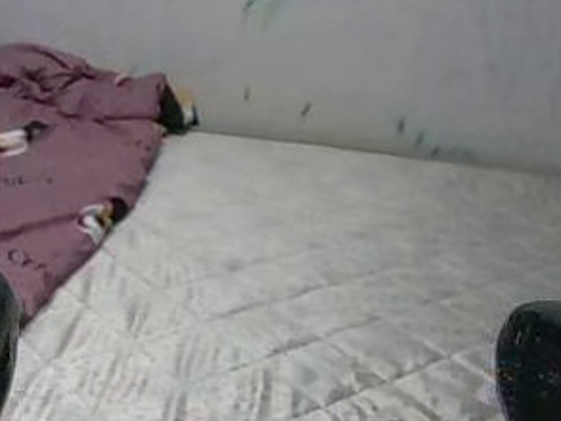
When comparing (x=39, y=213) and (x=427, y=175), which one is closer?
(x=39, y=213)

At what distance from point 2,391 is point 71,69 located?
154.5 cm

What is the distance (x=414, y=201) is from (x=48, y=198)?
24.09 inches

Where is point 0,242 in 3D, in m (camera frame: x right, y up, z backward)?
(-0.365, -0.041, -0.986)

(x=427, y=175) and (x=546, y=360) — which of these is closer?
(x=546, y=360)

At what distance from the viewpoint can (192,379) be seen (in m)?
0.806

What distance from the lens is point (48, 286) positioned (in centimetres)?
93.4

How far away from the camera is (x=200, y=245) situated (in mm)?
1105

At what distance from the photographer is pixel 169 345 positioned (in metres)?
0.864

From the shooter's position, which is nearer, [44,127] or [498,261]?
[498,261]

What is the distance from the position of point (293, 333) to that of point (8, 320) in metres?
0.828

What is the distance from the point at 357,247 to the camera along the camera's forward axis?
1.160 metres

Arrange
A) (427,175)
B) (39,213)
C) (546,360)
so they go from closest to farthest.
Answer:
1. (546,360)
2. (39,213)
3. (427,175)

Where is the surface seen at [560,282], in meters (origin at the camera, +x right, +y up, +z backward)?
(0.390, -0.103, -1.123)

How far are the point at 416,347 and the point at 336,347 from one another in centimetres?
9.7

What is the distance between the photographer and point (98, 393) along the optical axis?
76.8cm

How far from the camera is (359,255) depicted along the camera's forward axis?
1.132 metres

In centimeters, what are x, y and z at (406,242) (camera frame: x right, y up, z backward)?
(18.8, -5.0, -119.5)

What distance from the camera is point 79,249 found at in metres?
1.029

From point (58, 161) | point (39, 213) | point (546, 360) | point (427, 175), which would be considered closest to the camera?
point (546, 360)

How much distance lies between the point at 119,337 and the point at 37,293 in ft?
0.409

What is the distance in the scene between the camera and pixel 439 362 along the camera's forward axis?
89.1 centimetres

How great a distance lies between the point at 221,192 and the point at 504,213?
480 mm
